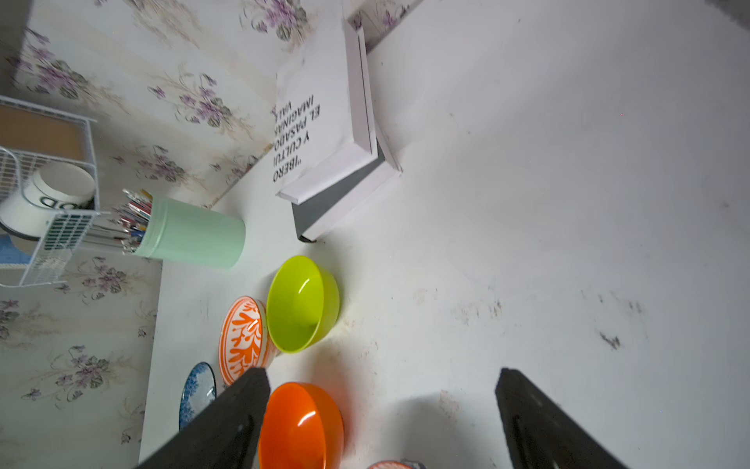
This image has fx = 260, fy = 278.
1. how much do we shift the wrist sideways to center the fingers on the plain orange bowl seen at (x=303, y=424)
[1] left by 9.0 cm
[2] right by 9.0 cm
[1]
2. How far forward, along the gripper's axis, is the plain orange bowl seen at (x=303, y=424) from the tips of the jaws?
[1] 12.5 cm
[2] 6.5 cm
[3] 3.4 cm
[1]
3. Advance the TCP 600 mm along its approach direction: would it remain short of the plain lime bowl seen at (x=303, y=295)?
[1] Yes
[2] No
[2]
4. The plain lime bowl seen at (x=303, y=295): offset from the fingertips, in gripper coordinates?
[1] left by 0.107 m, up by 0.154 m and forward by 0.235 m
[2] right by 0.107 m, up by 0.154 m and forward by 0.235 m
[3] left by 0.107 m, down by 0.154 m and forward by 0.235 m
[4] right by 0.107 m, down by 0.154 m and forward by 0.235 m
[3]
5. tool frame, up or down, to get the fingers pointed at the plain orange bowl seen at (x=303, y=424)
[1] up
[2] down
[2]
